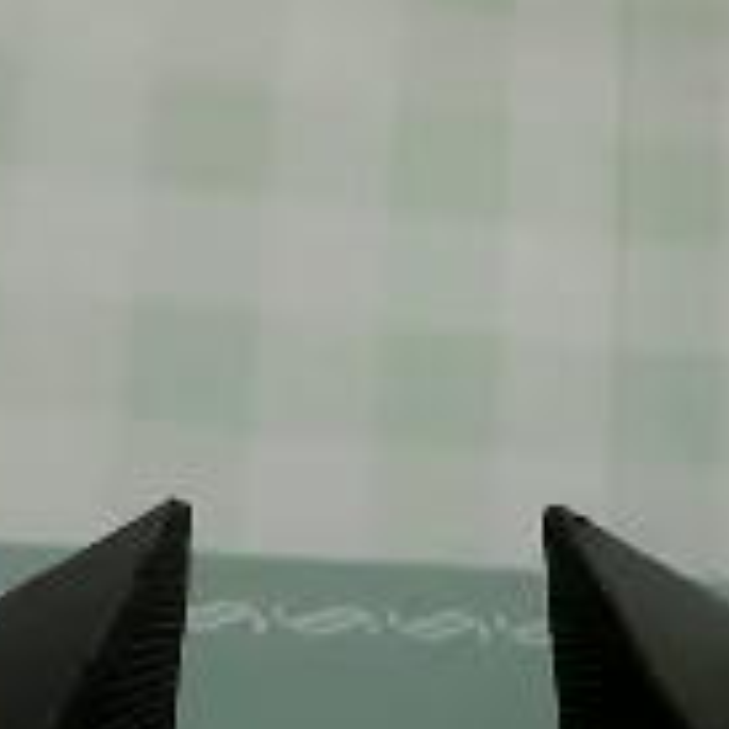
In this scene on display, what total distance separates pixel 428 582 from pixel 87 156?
0.558 ft

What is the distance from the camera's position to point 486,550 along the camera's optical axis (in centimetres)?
40.1

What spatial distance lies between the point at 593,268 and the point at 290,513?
0.131 meters

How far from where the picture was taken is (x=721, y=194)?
17.39 inches

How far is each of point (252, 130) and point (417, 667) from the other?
0.584 feet

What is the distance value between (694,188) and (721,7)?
0.237 ft

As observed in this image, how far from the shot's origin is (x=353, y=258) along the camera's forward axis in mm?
412

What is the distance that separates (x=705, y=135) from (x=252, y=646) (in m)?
0.233

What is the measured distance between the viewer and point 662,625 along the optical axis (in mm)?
92

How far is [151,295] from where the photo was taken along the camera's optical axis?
39.7 centimetres

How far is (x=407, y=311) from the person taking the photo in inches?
16.20

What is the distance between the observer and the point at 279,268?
40.6 cm

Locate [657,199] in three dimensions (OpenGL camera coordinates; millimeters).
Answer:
(100, 57, -437)

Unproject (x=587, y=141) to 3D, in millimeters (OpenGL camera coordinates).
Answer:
(77, 77, -436)

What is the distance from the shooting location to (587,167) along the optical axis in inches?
17.09

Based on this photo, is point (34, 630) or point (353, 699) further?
point (353, 699)

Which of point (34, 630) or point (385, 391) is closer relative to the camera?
point (34, 630)

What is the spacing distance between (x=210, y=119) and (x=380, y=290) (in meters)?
0.078

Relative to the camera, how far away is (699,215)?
43.9 centimetres

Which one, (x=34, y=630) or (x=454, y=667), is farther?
(x=454, y=667)

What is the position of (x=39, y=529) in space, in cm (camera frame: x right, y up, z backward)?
(-9.5, -4.8, -37.7)
